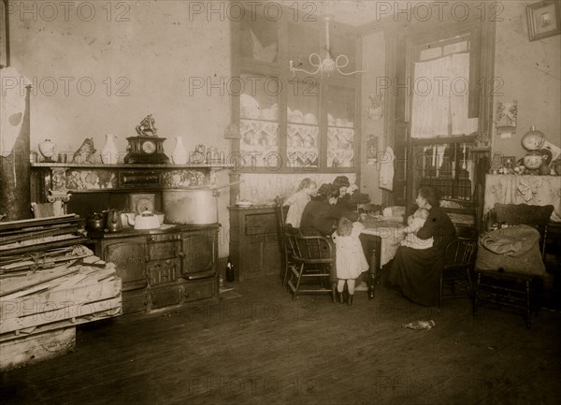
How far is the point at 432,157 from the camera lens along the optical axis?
6.32m

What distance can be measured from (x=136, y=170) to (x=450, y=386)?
375cm

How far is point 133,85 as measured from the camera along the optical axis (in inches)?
193

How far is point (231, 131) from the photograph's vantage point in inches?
223

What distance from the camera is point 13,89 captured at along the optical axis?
3818mm

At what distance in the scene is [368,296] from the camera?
189 inches

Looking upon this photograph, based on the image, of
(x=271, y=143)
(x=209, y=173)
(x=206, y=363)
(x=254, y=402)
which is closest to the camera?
(x=254, y=402)

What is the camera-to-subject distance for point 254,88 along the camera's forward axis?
612 cm

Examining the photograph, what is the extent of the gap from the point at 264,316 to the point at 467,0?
5.08m

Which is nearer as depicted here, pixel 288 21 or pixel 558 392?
pixel 558 392

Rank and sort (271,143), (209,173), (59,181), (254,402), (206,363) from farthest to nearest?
1. (271,143)
2. (209,173)
3. (59,181)
4. (206,363)
5. (254,402)

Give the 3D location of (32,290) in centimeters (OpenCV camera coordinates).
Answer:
(-177, 63, 294)

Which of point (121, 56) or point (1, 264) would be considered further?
point (121, 56)

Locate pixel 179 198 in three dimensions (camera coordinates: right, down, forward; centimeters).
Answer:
(-113, -4, 464)

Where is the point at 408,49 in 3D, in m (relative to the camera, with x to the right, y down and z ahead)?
(2.01, -2.42, 6.51)

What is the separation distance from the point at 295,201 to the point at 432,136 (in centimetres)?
244

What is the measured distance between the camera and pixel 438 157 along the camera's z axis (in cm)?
623

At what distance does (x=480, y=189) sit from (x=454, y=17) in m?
2.55

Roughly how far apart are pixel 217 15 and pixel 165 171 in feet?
7.57

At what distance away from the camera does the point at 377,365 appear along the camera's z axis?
10.5ft

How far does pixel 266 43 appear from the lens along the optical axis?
6.16m

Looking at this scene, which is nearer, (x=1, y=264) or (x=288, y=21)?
(x=1, y=264)

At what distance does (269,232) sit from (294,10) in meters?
3.44
